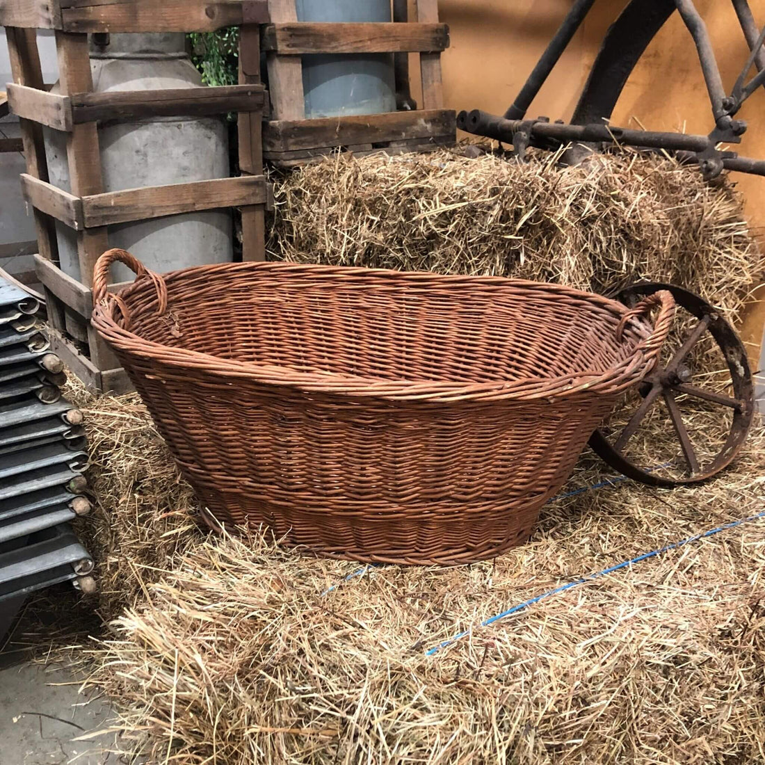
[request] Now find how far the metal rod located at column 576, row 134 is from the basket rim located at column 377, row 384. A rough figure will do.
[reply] approx. 1.2m
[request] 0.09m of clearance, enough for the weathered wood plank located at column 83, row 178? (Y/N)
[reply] Y
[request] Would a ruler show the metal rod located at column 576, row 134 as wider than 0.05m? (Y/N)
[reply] N
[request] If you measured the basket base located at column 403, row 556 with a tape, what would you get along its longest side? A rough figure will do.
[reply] approx. 0.5m
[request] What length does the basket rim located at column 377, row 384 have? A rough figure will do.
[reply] approx. 0.8m
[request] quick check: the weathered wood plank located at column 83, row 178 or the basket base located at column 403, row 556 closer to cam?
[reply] the basket base
